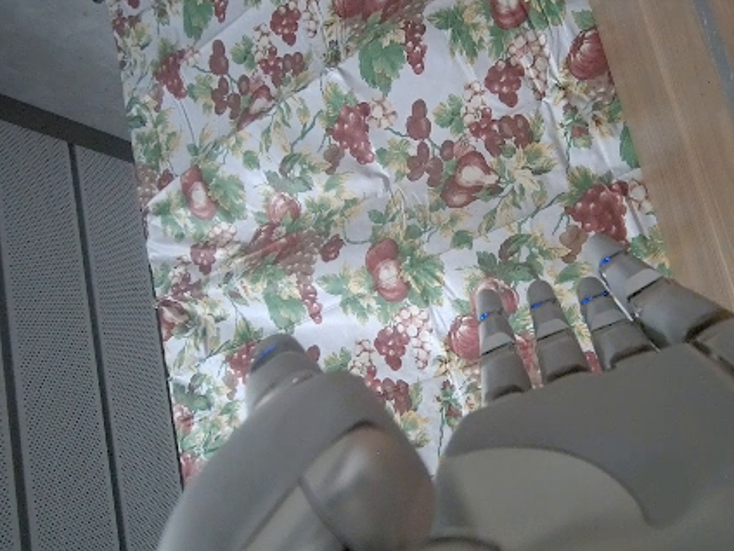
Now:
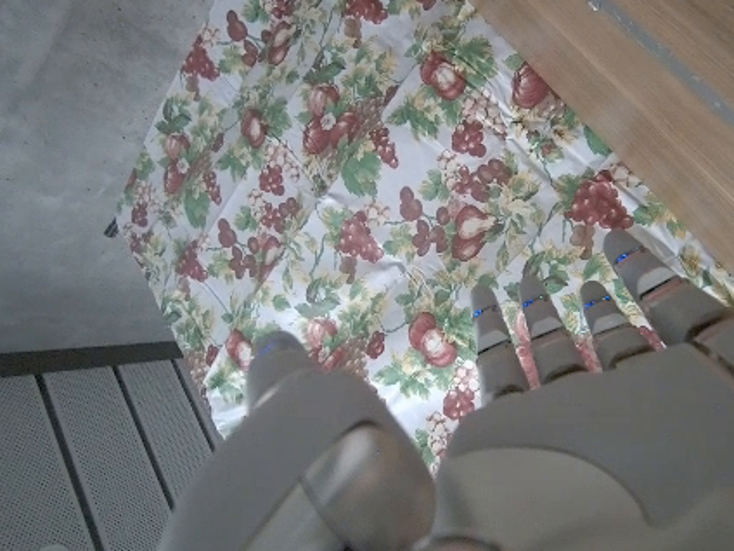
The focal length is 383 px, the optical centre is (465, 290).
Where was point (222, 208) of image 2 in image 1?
[223, 29]
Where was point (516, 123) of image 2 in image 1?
[559, 89]
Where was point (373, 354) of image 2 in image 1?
[325, 256]
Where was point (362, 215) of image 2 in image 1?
[366, 109]
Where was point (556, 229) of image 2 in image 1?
[551, 219]
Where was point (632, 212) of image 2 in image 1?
[631, 238]
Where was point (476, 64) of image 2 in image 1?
[545, 2]
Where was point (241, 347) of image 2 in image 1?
[196, 186]
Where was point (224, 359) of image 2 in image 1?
[175, 190]
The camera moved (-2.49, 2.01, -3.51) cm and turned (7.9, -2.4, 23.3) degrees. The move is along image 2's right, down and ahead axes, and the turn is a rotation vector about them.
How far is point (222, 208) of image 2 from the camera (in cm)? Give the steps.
In image 1: (223, 29)
Lens distortion: small, but non-square pixels can throw off triangulation
Depth ≈ 76.7 cm
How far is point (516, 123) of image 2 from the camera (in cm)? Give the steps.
In image 1: (559, 89)
Lens distortion: small, but non-square pixels can throw off triangulation
Depth ≈ 60.2 cm
